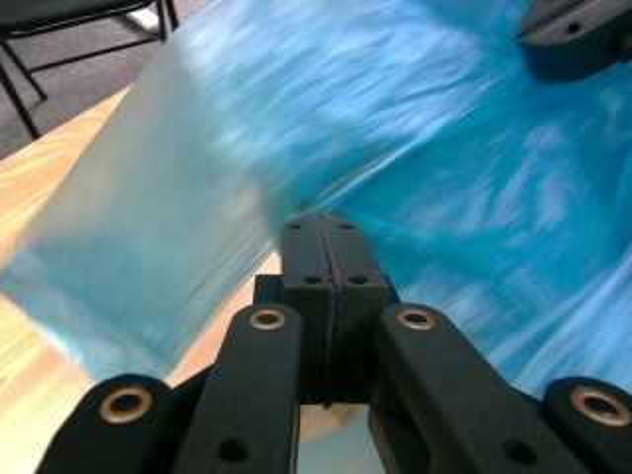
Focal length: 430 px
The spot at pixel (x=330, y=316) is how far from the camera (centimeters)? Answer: around 8.2 centimeters
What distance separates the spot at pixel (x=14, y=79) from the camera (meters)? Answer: around 1.358 meters
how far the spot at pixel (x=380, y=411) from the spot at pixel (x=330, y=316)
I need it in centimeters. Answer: around 1.9 centimeters
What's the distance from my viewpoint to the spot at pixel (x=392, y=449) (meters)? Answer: around 0.067 meters
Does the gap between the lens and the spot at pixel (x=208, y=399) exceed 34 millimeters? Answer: yes
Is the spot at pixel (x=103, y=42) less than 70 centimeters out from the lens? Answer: no
